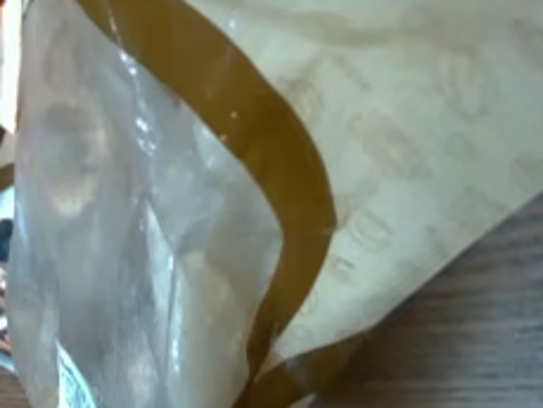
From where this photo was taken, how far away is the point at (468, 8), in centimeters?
12.2 cm.
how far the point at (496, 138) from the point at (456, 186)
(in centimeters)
1.1 cm.
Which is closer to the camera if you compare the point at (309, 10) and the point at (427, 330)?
The point at (309, 10).
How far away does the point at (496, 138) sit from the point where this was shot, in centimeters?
13.0 cm.
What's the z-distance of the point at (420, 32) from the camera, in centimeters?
12.5 cm.
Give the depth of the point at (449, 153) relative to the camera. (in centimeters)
13.3 cm.
